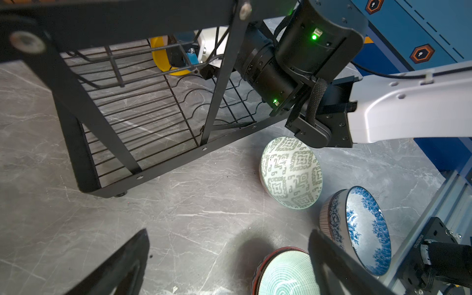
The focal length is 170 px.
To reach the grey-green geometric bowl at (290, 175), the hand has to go right.
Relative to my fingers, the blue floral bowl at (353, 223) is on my right.
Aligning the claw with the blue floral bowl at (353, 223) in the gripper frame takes 23.3 centimeters right and 17.5 centimeters down.
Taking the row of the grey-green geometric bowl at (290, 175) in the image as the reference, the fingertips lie below it.
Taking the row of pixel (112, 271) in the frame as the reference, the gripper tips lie above it.
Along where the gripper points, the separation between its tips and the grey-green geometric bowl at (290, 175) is 21.0 centimeters.
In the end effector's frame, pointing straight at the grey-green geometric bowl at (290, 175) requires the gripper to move down.
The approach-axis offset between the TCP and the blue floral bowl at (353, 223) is 15.0 centimeters.
